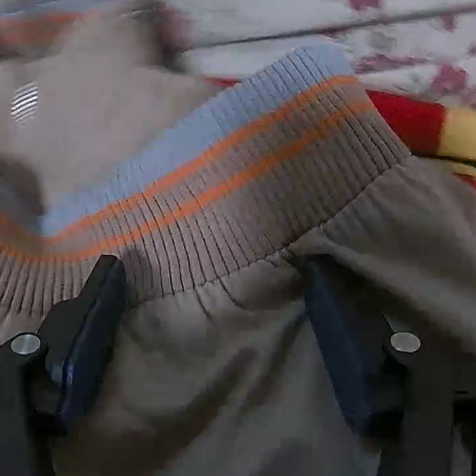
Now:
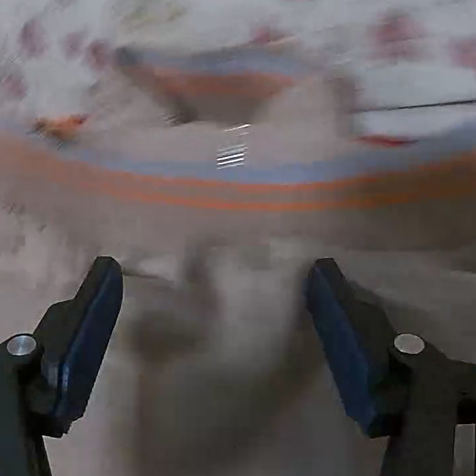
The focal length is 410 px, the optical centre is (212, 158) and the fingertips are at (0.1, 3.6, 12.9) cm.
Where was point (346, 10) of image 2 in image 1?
out of view
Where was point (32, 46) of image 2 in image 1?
out of view
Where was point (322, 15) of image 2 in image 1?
out of view
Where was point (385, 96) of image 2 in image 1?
[212, 28]
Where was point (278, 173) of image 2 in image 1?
[69, 120]
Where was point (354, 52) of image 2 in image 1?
out of view
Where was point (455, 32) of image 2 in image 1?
out of view
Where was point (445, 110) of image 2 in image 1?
[287, 42]
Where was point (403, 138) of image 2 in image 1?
[234, 77]
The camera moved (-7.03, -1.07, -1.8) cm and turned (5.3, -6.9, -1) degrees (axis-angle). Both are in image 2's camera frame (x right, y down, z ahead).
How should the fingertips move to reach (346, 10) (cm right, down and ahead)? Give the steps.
Same point in image 1: out of view, so can't triangulate
Depth ≈ 20.7 cm
Right of the camera ≈ 7.3 cm
Down from the camera ≈ -8.1 cm
Offset = (right, down, depth) - fingertips = (7.3, -8.1, 20.7) - (0.1, 3.6, 12.9) = (7.2, -11.7, 7.8) cm
Between the fingers? no
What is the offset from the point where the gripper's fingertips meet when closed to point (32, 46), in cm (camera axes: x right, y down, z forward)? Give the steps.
Same point in image 1: out of view, so can't triangulate
Depth ≈ 28.8 cm
Right of the camera ≈ -14.0 cm
Down from the camera ≈ -8.7 cm
Offset = (right, down, depth) - fingertips = (-14.0, -8.7, 28.8) - (0.1, 3.6, 12.9) = (-14.1, -12.3, 15.9) cm
Between the fingers? no
